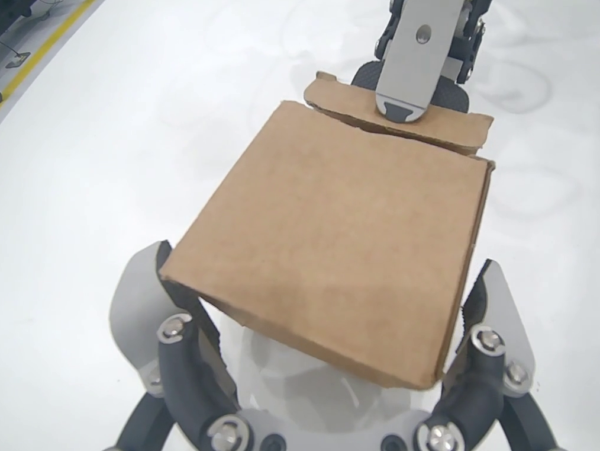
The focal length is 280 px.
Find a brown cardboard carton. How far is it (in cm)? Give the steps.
Location: (334, 240)
Edge pixels: (214, 193), (469, 260)
Apparent span = sqrt((469 - 214)^2 + (260 - 193)^2) = 264 px
True span ≈ 8.9 cm
Distance from the camera = focal length * true span / apparent span = 280 * 8.9 / 264 = 9.4 cm
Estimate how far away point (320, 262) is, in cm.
9.0
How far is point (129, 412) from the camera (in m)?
0.14
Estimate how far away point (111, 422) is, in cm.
13.9
